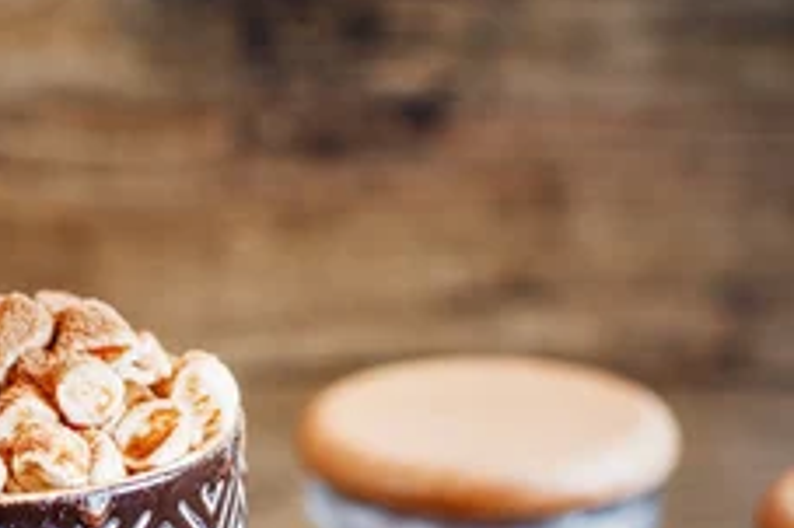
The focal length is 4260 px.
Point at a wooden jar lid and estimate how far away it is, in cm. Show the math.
Location: (491, 438)
Edge pixels: (302, 435), (680, 442)
Size in the image = sqrt((680 - 302)^2 + (442 - 435)^2) = 378 px
Physical size ≈ 6.5 cm
Distance from the camera = focal length * physical size / size in the image = 4260 * 6.5 / 378 = 73.3 cm
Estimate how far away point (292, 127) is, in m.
0.901
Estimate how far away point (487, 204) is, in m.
0.913
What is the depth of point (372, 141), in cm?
90.3
